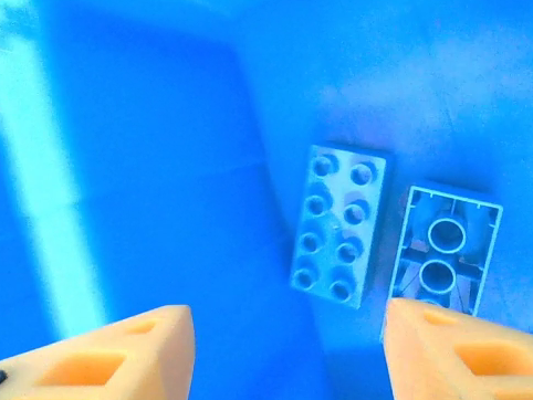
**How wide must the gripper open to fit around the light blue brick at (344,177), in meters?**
0.032 meters

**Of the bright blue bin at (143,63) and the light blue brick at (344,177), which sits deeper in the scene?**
the light blue brick

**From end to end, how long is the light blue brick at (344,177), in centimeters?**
6.3 centimeters

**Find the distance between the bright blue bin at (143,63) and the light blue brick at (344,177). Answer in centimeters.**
8.8 centimeters

